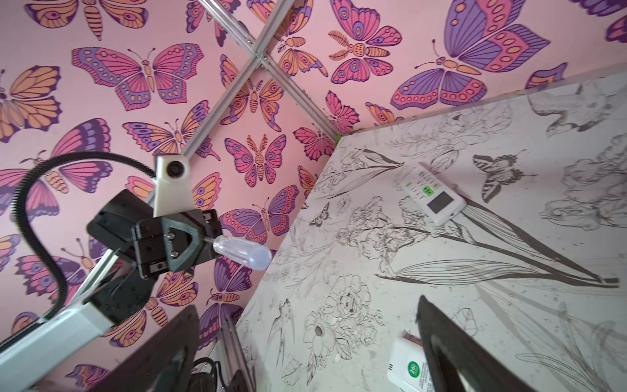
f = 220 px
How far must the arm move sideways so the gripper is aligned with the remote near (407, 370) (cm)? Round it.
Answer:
Just about 13 cm right.
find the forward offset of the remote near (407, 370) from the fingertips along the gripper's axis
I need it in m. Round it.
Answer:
Approximately 0.09 m.
